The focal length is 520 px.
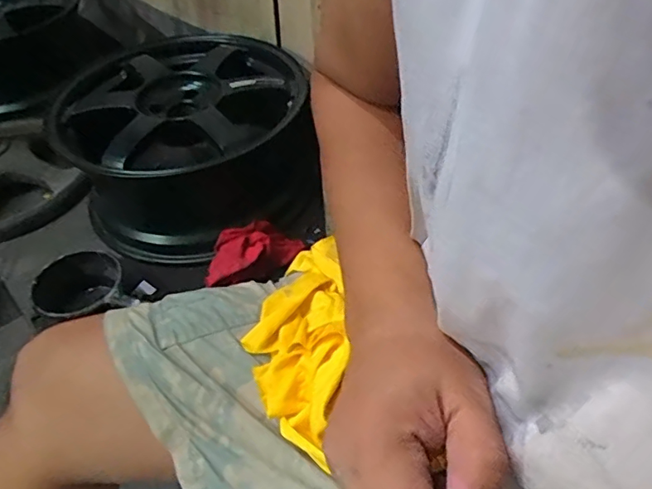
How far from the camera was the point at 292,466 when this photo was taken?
34.8 centimetres

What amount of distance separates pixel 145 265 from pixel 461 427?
2.642 feet

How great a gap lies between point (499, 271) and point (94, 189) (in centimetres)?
105.4

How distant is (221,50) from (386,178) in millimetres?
862

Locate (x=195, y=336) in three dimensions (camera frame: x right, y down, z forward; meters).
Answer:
(-0.101, 0.071, 0.400)

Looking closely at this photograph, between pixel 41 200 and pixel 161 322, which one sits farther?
pixel 41 200

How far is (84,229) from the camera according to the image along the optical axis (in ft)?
3.434

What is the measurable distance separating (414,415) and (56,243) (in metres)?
0.966

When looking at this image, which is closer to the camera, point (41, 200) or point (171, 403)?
point (171, 403)

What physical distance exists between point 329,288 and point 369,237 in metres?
0.095

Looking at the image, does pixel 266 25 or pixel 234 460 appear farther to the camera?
pixel 266 25

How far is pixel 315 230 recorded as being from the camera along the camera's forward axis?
3.304 feet

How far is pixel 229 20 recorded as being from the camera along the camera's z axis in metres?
1.258

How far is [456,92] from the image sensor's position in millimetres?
206

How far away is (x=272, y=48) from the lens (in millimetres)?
1126

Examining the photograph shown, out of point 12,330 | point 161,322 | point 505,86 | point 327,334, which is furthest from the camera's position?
point 12,330

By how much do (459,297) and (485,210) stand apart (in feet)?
0.163

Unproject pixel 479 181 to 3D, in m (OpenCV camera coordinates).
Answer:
(0.057, -0.024, 0.195)

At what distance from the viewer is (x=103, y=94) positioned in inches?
42.32

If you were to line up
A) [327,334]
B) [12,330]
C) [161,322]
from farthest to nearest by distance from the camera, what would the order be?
[12,330] → [161,322] → [327,334]

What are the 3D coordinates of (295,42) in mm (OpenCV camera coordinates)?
(-65, -429, 1107)

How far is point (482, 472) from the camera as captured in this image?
0.207m

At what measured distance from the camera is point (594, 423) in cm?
20.1
